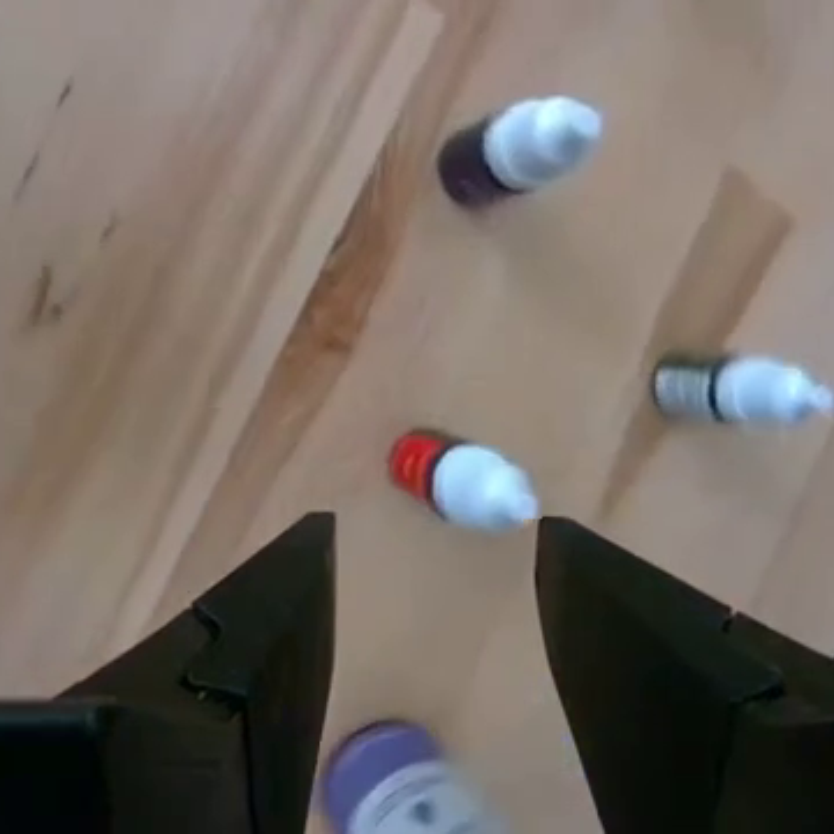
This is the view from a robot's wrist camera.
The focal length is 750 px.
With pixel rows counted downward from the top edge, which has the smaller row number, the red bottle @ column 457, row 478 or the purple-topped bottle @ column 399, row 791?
The red bottle.

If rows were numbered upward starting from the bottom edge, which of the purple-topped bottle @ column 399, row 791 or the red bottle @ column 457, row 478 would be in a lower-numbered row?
The purple-topped bottle.

